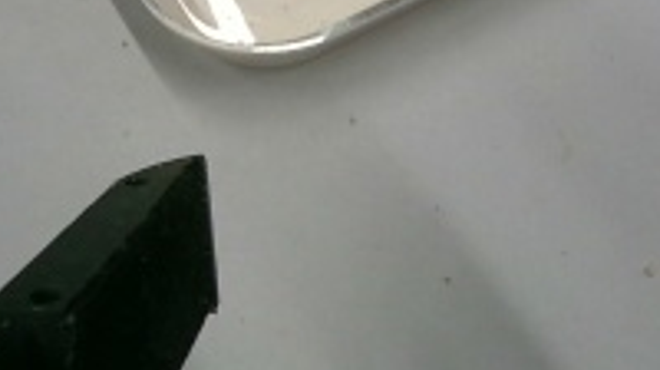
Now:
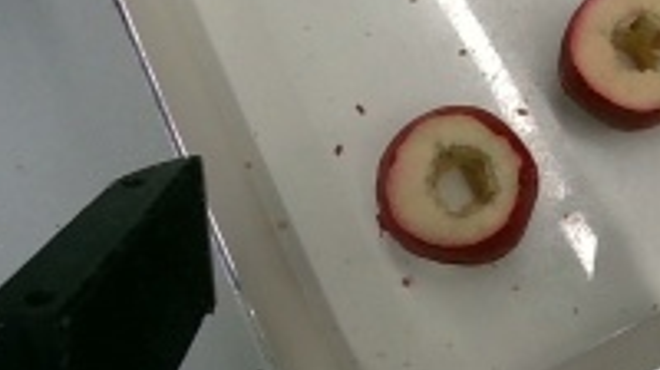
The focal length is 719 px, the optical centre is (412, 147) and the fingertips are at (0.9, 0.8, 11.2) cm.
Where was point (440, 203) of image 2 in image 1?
out of view
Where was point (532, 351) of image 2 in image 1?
[352, 7]
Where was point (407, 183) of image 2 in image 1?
out of view
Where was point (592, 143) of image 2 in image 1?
out of view
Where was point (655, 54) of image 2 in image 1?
out of view
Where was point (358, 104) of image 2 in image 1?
out of view
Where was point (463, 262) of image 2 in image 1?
out of view
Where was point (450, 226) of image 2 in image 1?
out of view
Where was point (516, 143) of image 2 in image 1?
out of view
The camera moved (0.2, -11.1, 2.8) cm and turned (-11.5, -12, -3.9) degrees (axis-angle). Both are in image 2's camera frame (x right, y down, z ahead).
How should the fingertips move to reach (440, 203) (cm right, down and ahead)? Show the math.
In image 1: out of view, so can't triangulate
Depth by eye ≈ 13.4 cm
Right of the camera = (x − centre x) × depth ÷ focal length = (440 − 412) × 13.4 ÷ 719 = 0.5 cm
Down from the camera = (y − centre y) × depth ÷ focal length = (203 − 147) × 13.4 ÷ 719 = 1.0 cm
Offset = (right, down, depth) − fingertips = (0.5, 1.0, 13.4) − (0.9, 0.8, 11.2) = (-0.4, 0.2, 2.2) cm
Between the fingers? no
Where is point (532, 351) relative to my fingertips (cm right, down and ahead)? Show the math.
In image 1: (352, 7)
Lens distortion: small
Without the rotation = (352, 7) rotated by (11.5, 12, 3.9) degrees = (520, -152)
Parallax in y = -152 − 351 = -503 px
Pixels from centre = -152 − 147 = -299 px
Depth = (focal length × move down − pixels from centre × move ahead) ÷ parallax = (719 × (-11.1) − (-299) × 2.8) ÷ (-503) = (-7980.9 − (-837.2)) ÷ (-503) = -7143.7 ÷ (-503) = 14.2 cm
Right of the camera = (x − centre x) × depth ÷ focal length = (532 − 412) × 14.2 ÷ 719 = 2.4 cm
Down from the camera = (y − centre y) × depth ÷ focal length = (351 − 147) × 14.2 ÷ 719 = 4.0 cm
Offset = (right, down, depth) − fingertips = (2.4, 4.0, 14.2) − (0.9, 0.8, 11.2) = (1.5, 3.2, 3.0) cm
Between the fingers? no
